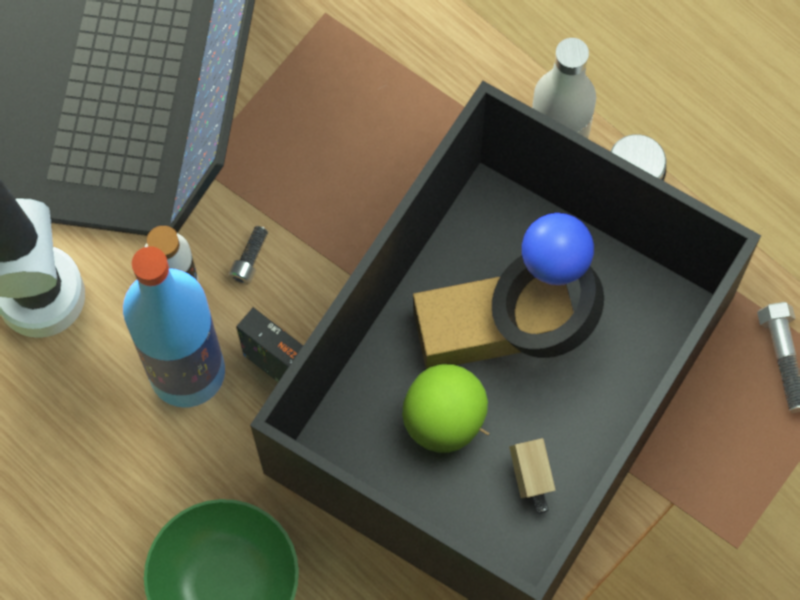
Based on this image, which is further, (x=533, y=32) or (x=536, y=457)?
(x=533, y=32)

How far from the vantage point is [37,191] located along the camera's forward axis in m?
2.04

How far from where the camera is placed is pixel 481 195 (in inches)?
80.27

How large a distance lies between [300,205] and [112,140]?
20.5 cm

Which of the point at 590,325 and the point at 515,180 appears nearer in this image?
the point at 590,325

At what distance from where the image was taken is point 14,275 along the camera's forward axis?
6.063ft

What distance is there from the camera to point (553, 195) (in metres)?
2.02

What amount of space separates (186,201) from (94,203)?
0.13 m

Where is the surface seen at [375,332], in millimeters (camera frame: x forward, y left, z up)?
(1990, 24, -32)

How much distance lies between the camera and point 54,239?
2.03m

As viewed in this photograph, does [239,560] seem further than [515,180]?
No

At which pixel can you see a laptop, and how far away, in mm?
[118, 106], 2068 mm

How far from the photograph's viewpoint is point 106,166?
2044 millimetres

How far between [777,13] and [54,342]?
4.481ft

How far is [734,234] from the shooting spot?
1.85 meters

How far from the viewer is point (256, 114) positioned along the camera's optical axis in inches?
81.67

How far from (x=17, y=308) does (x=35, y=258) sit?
132mm

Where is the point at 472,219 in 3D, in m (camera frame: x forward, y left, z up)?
(2.030, -0.073, 0.082)

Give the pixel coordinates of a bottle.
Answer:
[173,331]
